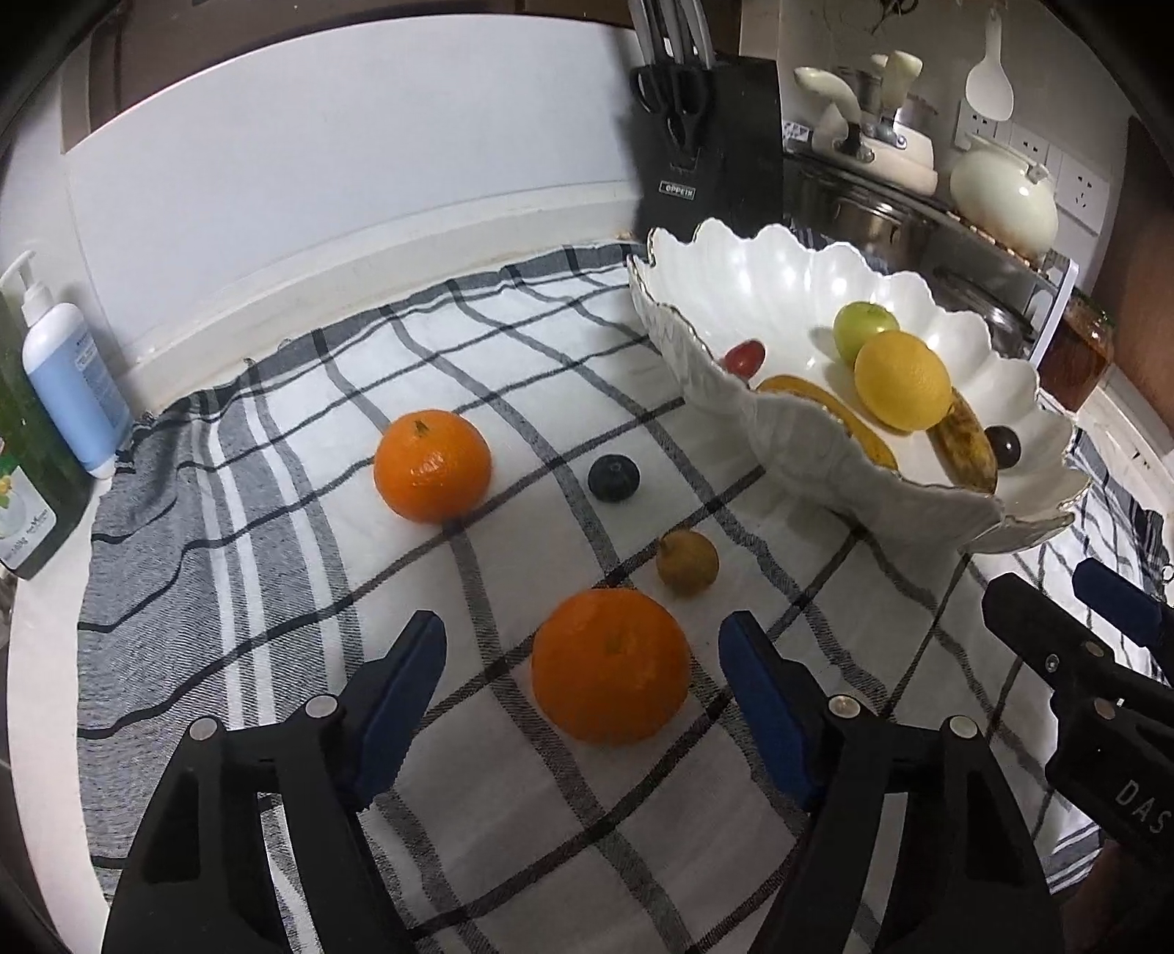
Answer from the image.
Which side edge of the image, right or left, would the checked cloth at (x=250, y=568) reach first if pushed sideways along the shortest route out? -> left
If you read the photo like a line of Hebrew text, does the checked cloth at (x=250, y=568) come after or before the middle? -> after
